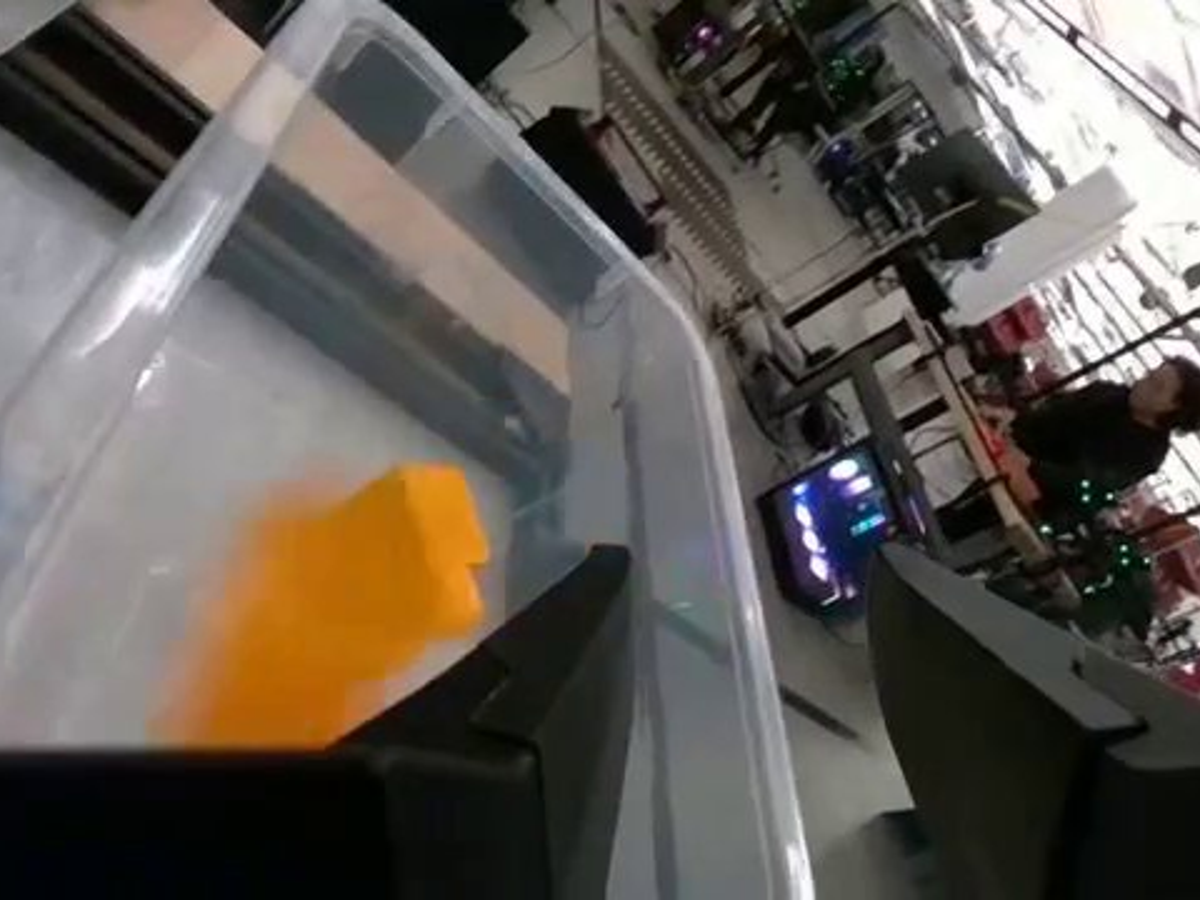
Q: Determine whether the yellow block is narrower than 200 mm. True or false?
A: true
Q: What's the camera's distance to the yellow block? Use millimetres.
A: 285 mm
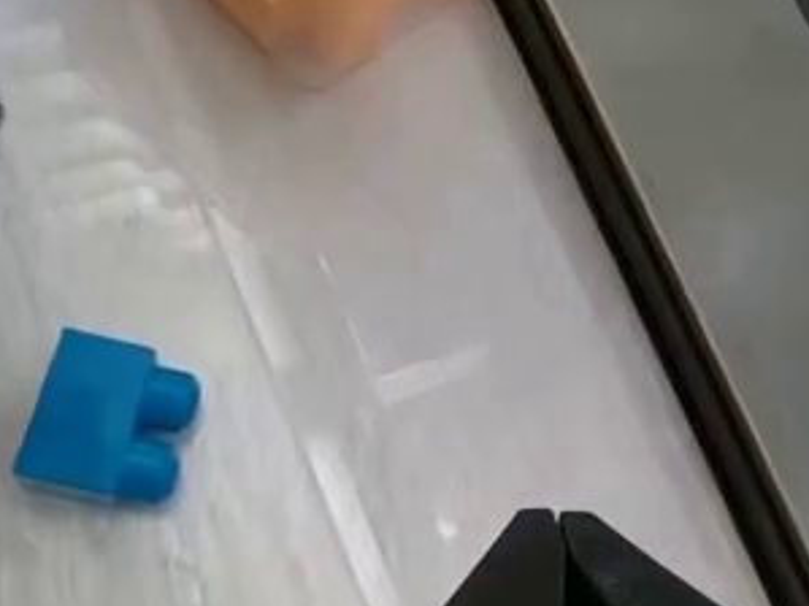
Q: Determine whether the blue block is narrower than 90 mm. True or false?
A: true
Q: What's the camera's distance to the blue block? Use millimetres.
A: 353 mm
